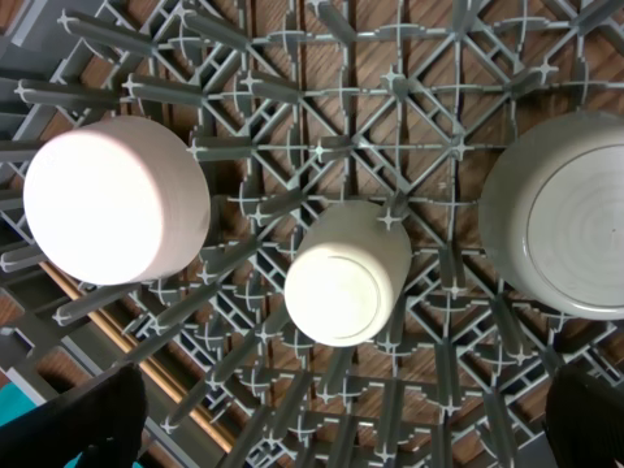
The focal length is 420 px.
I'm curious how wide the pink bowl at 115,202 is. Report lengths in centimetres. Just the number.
11.3
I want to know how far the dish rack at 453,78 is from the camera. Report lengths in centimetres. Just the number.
28.2
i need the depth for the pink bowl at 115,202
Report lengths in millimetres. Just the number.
255
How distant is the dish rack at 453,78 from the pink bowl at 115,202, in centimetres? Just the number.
23.0
